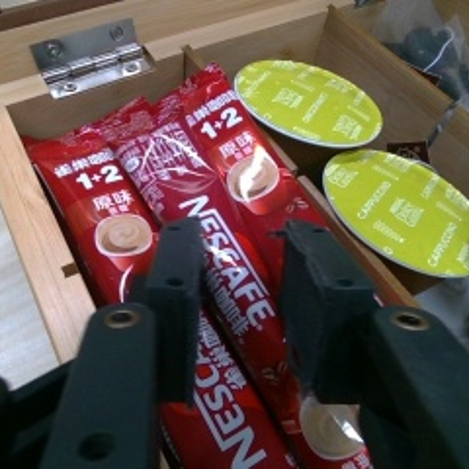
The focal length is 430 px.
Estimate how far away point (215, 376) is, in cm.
9.4
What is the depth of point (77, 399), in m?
0.054
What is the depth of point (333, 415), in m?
0.077
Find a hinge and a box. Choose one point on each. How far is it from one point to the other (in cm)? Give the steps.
Hinge: at (85, 59), depth: about 15.2 cm
Box: at (231, 34), depth: about 16.5 cm
Gap in the image plane: about 5.5 cm
Depth gap = 16.5 - 15.2 = 1.3 cm
Straight-line distance = sqrt(gap in the image plane^2 + depth gap^2) = sqrt(5.5^2 + 1.3^2) = 5.7 cm
